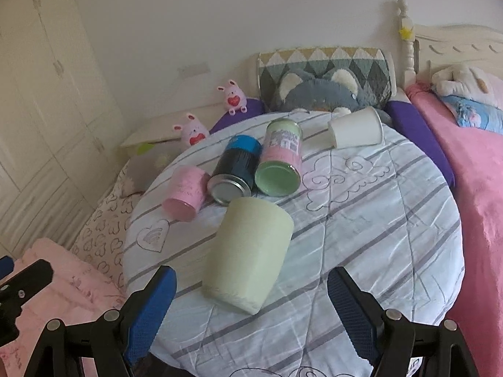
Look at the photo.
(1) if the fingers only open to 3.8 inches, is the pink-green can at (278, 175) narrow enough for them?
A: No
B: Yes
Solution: B
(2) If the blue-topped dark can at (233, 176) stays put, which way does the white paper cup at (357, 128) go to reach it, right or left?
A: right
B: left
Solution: B
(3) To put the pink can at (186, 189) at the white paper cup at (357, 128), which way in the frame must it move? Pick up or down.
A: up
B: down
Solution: A
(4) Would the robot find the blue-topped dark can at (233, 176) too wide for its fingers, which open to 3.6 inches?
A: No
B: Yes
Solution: A
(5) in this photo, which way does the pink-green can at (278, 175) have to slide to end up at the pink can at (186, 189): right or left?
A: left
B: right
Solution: A
